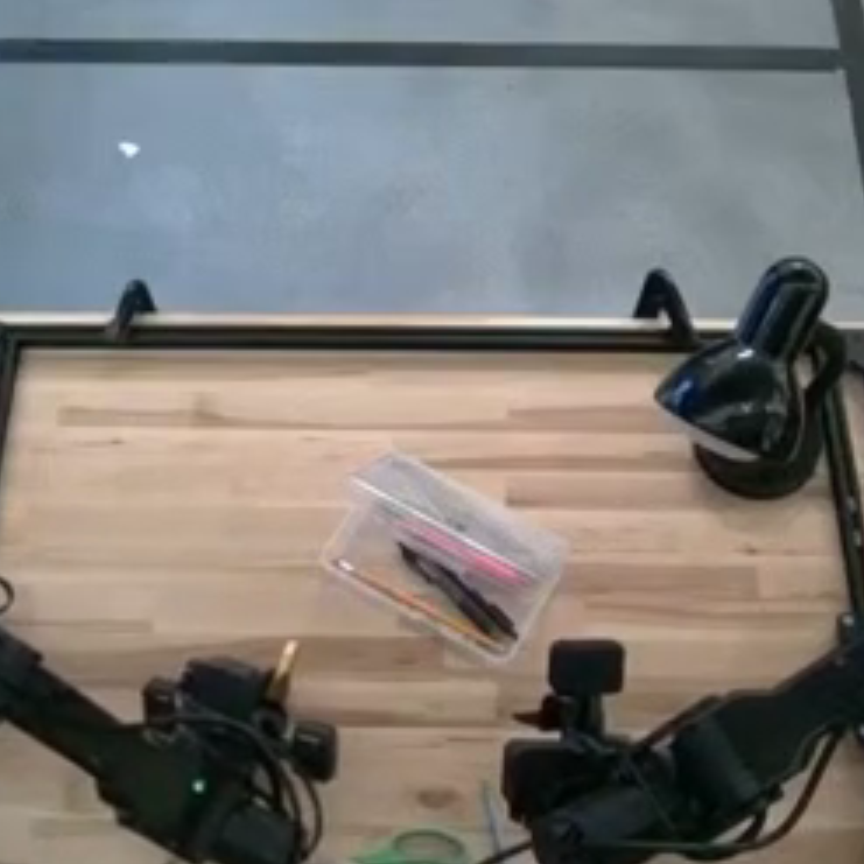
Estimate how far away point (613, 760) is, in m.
0.787
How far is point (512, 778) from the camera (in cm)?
78.9
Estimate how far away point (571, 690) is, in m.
0.827
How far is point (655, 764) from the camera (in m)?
0.724
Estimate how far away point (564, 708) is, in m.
0.837
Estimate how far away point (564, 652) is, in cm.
82.7
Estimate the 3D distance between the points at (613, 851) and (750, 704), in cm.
12.6
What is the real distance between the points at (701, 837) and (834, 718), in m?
0.115
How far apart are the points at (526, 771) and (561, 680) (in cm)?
7.8
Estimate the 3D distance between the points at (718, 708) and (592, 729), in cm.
15.8
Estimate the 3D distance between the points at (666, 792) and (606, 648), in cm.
14.9
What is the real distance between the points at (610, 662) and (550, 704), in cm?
5.6
